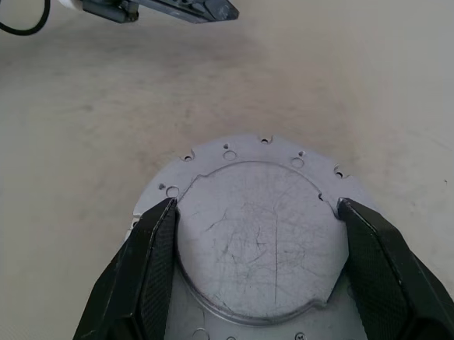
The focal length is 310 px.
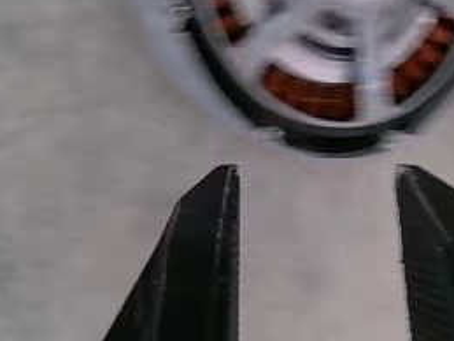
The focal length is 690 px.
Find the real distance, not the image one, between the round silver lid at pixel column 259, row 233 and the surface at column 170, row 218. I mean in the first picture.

0.028 m.

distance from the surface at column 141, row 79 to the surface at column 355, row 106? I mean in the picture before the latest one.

0.131 m.

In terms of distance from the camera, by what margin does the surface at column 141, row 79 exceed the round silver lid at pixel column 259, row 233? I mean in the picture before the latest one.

0.097 m.

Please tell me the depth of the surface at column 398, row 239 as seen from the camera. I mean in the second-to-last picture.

0.078 m.

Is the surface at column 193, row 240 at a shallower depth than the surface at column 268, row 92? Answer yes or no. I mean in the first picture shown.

Yes.

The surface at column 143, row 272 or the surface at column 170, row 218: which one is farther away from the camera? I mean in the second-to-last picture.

The surface at column 170, row 218.

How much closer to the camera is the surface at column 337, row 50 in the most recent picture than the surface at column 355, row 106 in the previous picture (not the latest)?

0.029 m.

